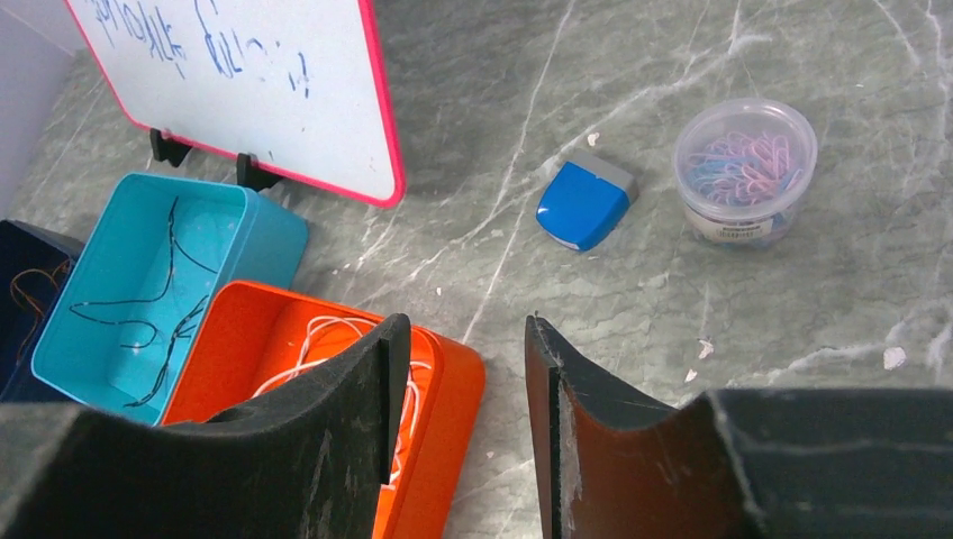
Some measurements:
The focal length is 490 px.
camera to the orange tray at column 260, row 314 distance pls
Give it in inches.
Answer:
13.9 in
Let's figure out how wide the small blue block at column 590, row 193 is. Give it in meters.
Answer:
0.045 m
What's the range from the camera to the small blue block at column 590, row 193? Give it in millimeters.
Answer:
280 mm
